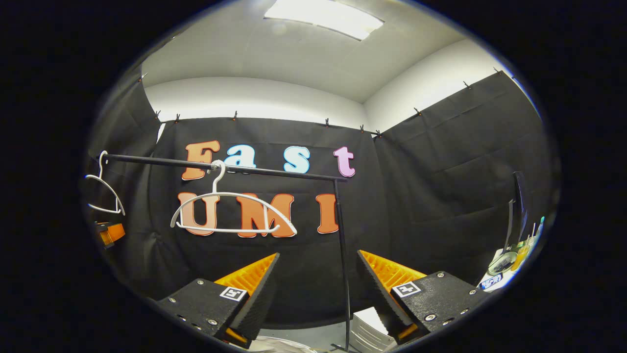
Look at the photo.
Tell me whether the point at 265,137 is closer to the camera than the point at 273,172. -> nope
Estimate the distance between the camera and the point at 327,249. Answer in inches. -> 40.9
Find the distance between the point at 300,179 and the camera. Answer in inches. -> 46.0
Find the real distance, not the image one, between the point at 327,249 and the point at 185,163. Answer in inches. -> 41.3
